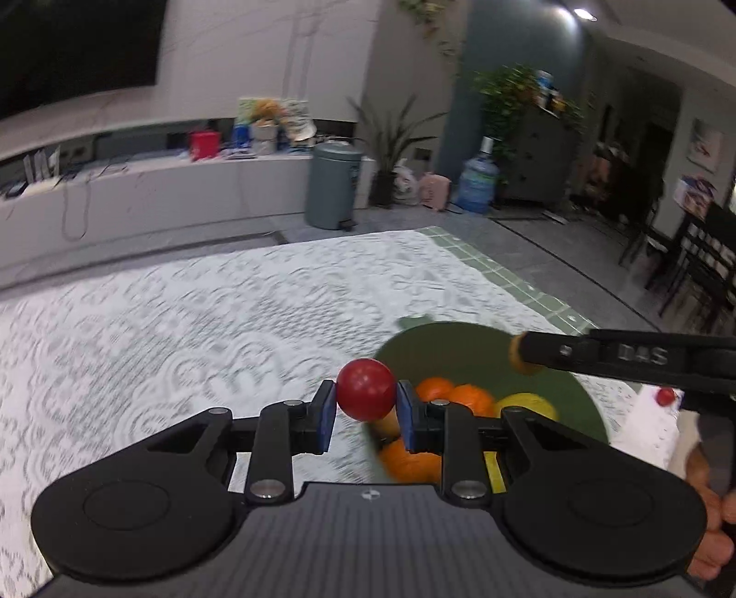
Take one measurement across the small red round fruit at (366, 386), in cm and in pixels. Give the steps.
Physical span ≈ 2.7 cm
Opposite edges: (365, 421), (367, 358)
Span in the image = √((367 − 365)² + (421 − 358)²) = 63 px
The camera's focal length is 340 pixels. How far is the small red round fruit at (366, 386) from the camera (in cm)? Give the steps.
Depth = focal length × physical span / span in the image = 340 × 2.7 / 63 = 14.6 cm
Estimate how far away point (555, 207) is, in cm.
319.7
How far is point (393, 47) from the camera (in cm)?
169.9
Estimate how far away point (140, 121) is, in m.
1.222
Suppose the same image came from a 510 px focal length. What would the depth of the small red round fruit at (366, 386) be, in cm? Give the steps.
Depth = focal length × physical span / span in the image = 510 × 2.7 / 63 = 21.9 cm
